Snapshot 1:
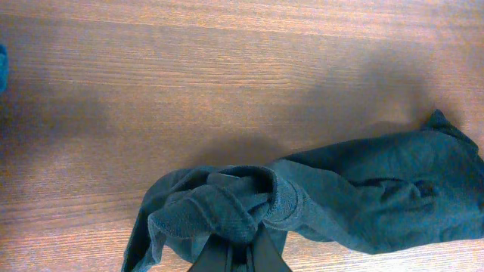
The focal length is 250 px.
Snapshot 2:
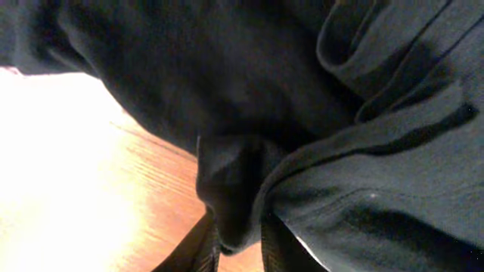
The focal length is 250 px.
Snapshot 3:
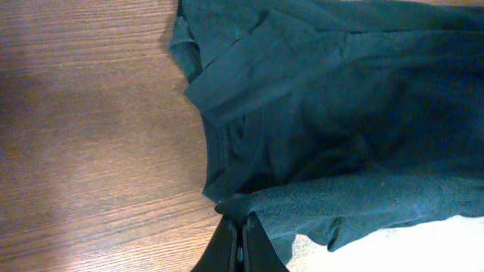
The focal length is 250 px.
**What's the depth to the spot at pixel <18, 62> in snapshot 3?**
Estimated at 8.9 inches.

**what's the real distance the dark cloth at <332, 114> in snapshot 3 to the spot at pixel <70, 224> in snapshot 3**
I get 10.5 inches.

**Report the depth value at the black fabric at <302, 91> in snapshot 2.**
3.6 inches from the camera.

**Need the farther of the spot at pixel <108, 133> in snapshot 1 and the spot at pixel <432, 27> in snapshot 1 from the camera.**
Looks like the spot at pixel <432, 27> in snapshot 1.

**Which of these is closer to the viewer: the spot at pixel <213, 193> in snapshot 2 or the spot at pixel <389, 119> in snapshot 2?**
The spot at pixel <389, 119> in snapshot 2, I think.

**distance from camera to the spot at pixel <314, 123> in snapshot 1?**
That's 13.6 inches.

